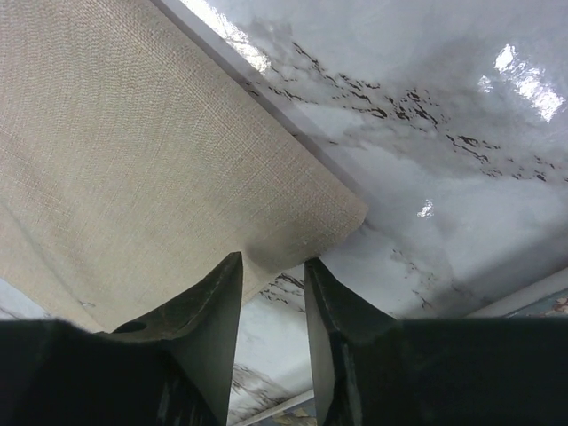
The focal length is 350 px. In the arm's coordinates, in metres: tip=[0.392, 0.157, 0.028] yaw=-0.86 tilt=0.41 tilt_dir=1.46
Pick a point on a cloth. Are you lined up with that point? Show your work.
Cloth: pixel (145, 169)
Spot straight below the gripper: (273, 257)
Error right in the image ≈ -0.058 m
Error up in the image ≈ 0.033 m
Image right, in the arm's axes = (cos(yaw), sin(yaw)) = (cos(-0.86), sin(-0.86)) = (0.652, -0.758)
Image up, in the arm's axes = (-sin(yaw), cos(yaw)) = (0.758, 0.652)
Move = error right × image right + error up × image up = -0.058 × (0.652, -0.758) + 0.033 × (0.758, 0.652) = (-0.013, 0.065) m
Target = tip + move = (0.392, 0.157) + (-0.013, 0.065) = (0.379, 0.222) m
Length of the move = √((-0.013)² + 0.065²) = 0.066 m
Lined up (within 0.02 m)? 0.066 ≥ 0.02, so no
